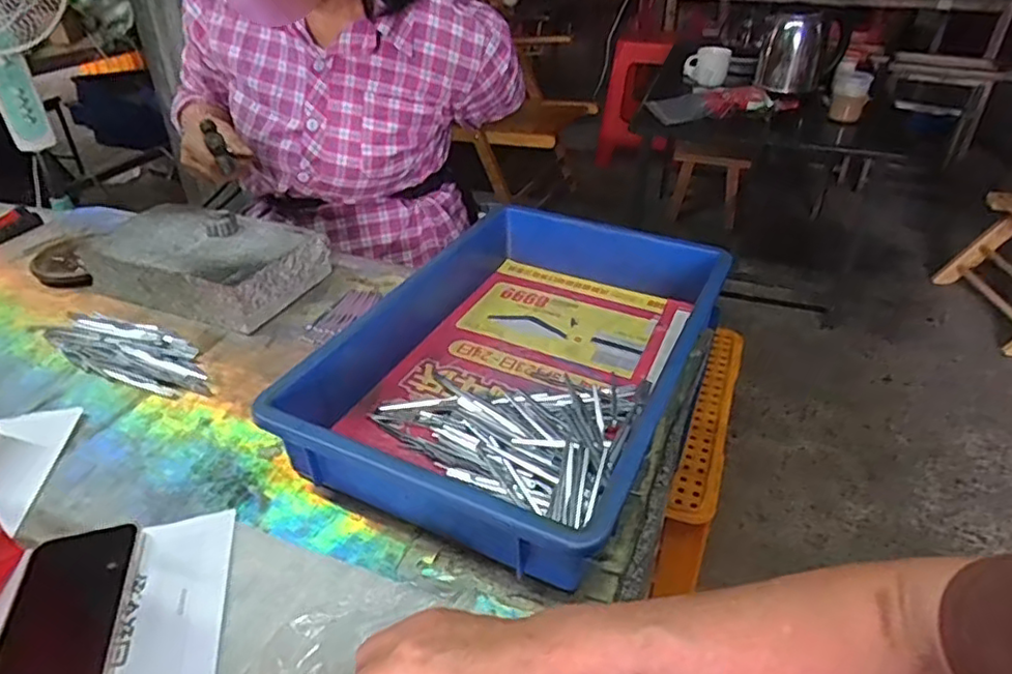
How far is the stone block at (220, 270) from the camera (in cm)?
78.8
